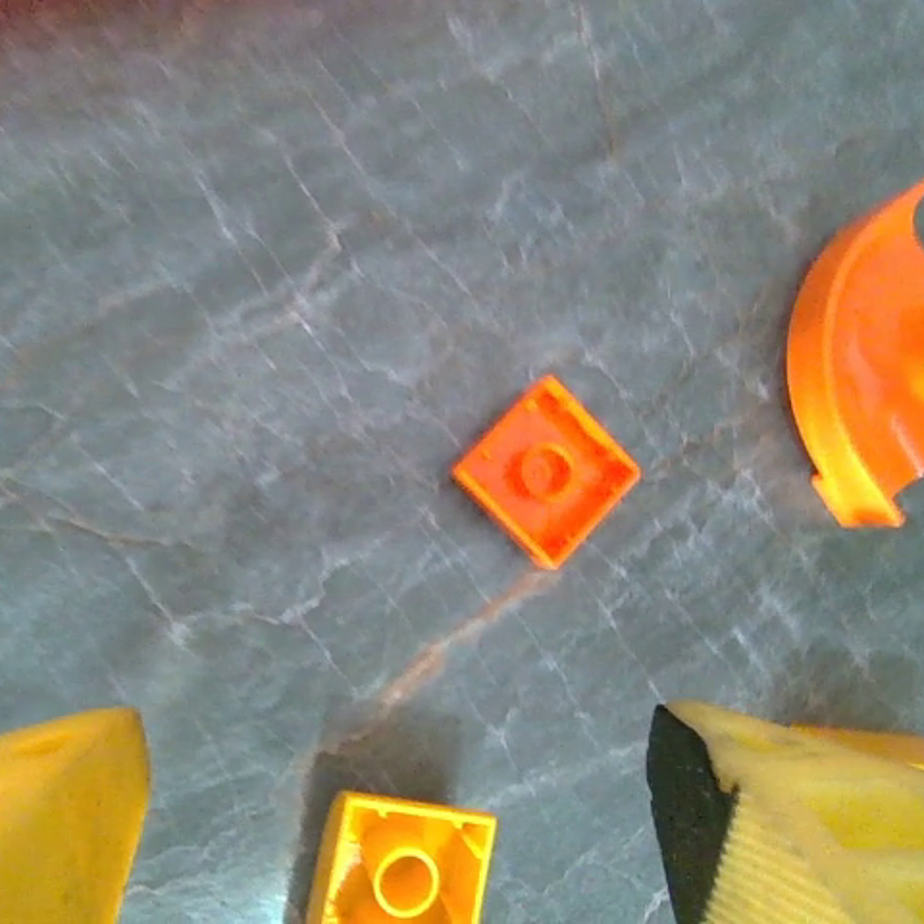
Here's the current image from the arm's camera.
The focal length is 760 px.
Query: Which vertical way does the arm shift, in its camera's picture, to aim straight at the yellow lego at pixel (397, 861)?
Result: down
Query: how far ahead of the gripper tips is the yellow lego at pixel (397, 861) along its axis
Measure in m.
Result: 0.036 meters
